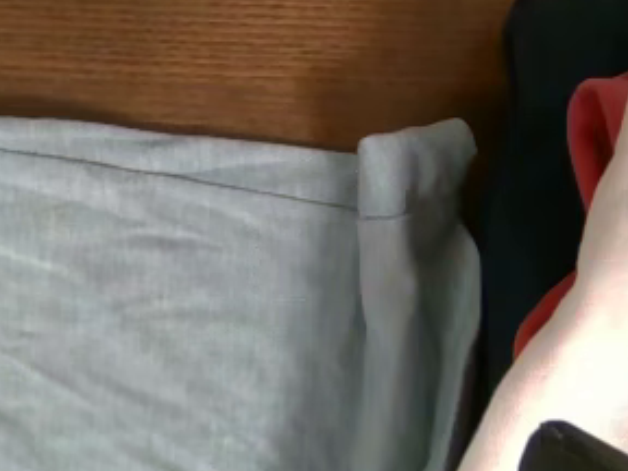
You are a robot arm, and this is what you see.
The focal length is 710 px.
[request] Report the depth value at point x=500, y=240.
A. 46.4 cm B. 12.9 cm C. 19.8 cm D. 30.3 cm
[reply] C
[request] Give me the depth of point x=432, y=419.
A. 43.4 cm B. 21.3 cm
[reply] B
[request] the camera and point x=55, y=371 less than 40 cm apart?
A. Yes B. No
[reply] A
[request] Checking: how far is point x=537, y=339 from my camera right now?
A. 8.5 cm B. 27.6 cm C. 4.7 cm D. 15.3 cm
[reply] D
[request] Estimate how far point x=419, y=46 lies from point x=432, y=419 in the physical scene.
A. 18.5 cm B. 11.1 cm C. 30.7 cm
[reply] B
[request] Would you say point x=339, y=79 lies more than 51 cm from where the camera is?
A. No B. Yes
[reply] A
